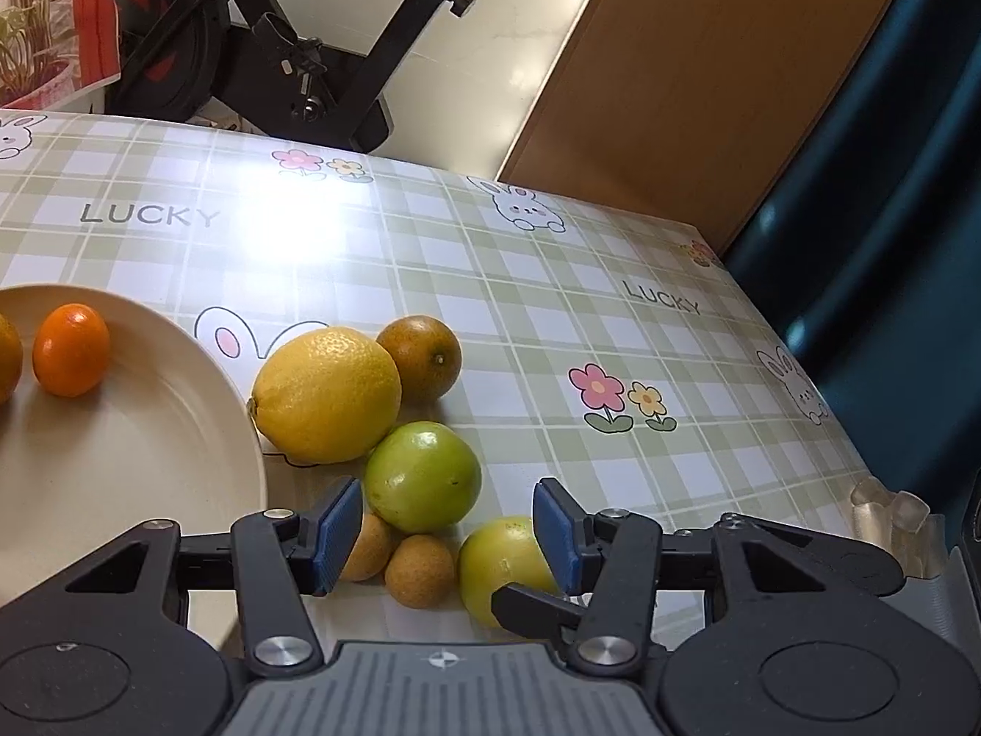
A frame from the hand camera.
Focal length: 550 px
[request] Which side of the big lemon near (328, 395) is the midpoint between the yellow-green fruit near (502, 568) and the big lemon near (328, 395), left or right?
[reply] Right.
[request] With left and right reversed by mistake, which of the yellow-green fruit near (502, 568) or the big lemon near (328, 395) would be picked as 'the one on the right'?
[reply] The big lemon.
